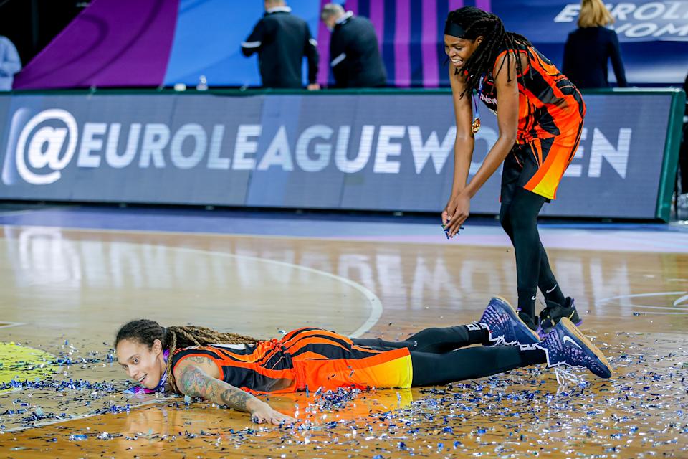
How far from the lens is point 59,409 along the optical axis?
5.07m

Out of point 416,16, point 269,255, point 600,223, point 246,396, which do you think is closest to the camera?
point 246,396

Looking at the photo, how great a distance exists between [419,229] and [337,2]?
7.62 m

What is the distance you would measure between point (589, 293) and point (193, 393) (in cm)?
425

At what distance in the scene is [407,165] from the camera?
13.7m

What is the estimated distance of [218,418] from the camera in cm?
491

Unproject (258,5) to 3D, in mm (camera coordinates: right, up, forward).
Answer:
(-1616, 4225, 19984)

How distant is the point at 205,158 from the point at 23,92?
3.33 m

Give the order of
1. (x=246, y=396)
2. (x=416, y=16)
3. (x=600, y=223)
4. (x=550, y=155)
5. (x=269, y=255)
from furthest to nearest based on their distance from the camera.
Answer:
1. (x=416, y=16)
2. (x=600, y=223)
3. (x=269, y=255)
4. (x=550, y=155)
5. (x=246, y=396)

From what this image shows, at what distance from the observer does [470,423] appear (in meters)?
4.72

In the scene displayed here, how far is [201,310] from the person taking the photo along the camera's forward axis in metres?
7.79

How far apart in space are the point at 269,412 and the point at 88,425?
0.83m

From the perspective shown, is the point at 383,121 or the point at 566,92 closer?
the point at 566,92

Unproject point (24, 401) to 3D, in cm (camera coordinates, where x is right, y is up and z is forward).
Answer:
(-157, -85, 522)

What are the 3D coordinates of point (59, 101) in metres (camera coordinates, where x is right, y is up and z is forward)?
(-4.22, 1.90, 15.75)

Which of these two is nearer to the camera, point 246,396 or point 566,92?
point 246,396

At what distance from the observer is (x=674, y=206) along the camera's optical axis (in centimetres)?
1491

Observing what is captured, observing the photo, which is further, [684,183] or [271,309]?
[684,183]

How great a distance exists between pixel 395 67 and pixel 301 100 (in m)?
4.82

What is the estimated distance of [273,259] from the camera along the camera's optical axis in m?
10.5

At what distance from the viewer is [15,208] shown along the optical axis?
625 inches

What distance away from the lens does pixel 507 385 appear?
17.9 feet

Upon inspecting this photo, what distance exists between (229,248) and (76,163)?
5157 millimetres
